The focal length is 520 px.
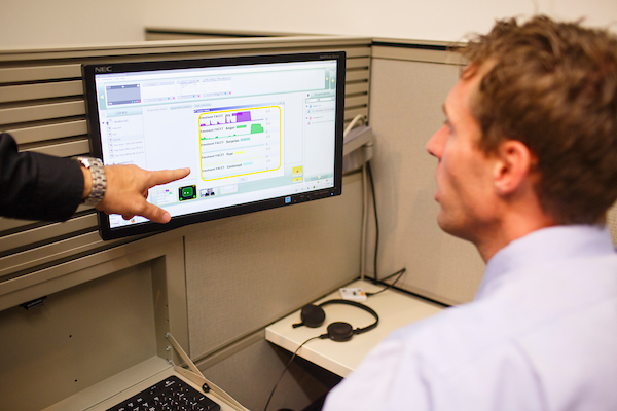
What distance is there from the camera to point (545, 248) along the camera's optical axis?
0.58 m

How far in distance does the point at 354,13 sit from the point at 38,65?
1257 millimetres

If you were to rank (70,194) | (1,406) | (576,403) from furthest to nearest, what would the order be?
1. (1,406)
2. (70,194)
3. (576,403)

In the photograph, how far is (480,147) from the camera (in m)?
0.65

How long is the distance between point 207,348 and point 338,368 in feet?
0.96

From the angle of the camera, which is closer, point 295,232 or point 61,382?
point 61,382

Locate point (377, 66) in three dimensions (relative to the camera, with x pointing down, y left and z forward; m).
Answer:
(-0.36, -0.18, 1.34)

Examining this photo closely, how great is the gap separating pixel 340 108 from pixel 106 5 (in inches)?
59.4

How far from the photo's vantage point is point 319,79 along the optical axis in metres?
1.05

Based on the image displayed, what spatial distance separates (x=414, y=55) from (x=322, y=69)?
315mm

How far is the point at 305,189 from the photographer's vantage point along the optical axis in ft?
3.63

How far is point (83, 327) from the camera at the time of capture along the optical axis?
38.2 inches

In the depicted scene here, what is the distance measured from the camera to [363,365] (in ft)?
1.84

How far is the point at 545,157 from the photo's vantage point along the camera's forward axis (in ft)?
1.93

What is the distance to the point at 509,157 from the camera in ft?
2.01

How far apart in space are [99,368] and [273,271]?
425 millimetres

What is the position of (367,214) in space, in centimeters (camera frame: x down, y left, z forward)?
(2, -17, 146)

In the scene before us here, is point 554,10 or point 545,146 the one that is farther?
point 554,10

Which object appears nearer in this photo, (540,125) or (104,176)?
(540,125)

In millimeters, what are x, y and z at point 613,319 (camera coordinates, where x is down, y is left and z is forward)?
(116, -311, 527)

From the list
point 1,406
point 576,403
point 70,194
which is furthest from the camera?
point 1,406

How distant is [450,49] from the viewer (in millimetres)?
1172

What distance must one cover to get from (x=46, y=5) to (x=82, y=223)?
4.81 feet
